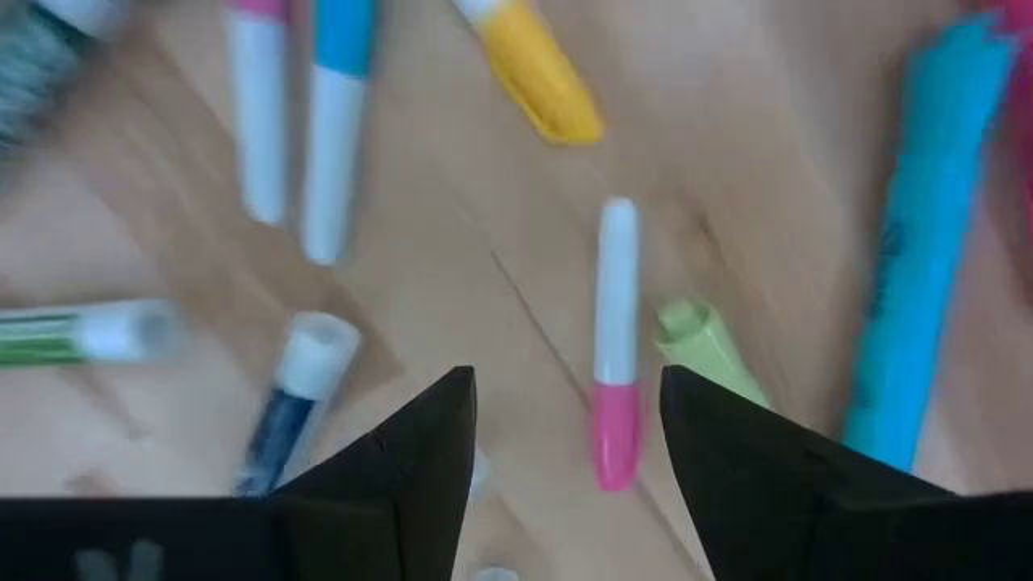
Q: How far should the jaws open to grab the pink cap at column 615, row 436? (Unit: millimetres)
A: 13
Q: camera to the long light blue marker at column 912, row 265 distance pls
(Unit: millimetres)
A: 128
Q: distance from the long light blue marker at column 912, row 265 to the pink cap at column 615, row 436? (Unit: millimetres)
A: 88
